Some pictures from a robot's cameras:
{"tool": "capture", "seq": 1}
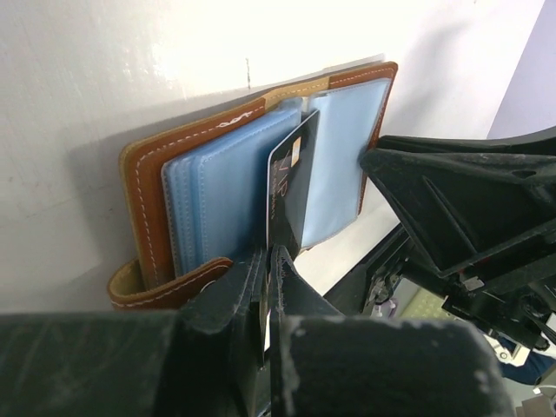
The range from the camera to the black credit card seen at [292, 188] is 14.8 cm.
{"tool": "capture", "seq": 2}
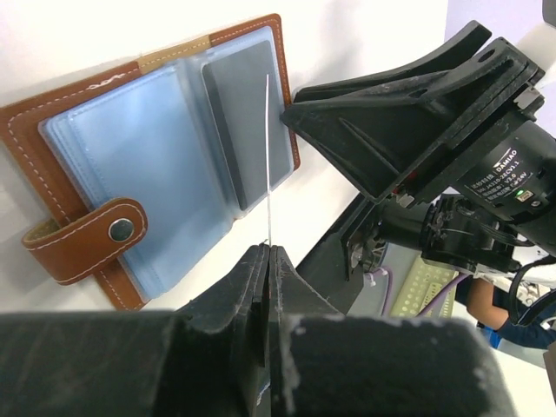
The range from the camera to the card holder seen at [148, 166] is 14.5 cm.
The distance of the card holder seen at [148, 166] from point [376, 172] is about 13.0 cm.
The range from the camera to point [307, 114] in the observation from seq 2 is 20.8 cm.
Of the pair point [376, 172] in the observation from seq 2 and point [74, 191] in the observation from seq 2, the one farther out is point [376, 172] in the observation from seq 2.
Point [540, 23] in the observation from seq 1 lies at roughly 47.3 cm from the camera.
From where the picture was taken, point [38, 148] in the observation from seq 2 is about 11.6 cm away.
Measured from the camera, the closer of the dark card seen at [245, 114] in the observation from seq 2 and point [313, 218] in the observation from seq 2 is the dark card seen at [245, 114] in the observation from seq 2.
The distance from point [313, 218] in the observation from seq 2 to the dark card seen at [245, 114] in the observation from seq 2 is 14.2 cm.
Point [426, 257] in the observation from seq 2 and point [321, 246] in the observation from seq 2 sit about 13.8 cm from each other.
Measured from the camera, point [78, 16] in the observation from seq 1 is 7.6 cm away.
